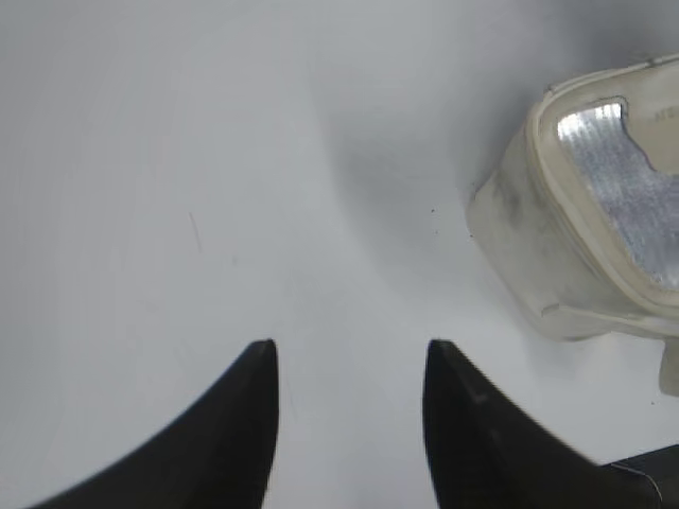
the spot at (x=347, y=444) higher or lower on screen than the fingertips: Lower.
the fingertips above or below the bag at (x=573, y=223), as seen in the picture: Below.
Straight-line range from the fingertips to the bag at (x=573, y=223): 0.203 m.
